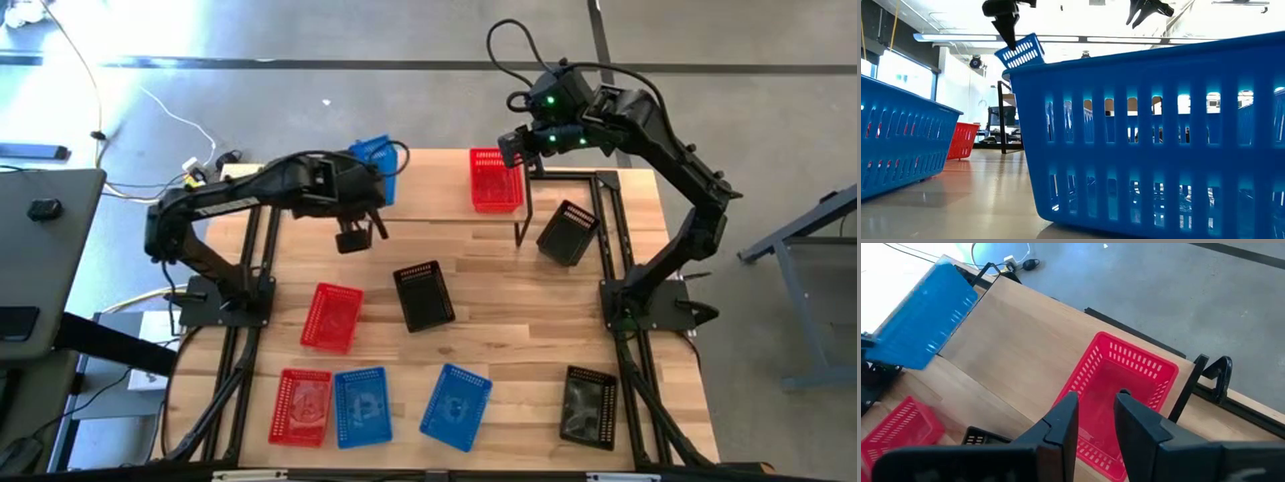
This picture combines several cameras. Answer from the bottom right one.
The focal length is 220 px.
[INFO] TCP correction for the red basket at (1101, 401): Right 1.0 inches, then down 4.2 inches
[INFO] TCP to the red basket at (1101, 401) along tool axis: 7.1 inches
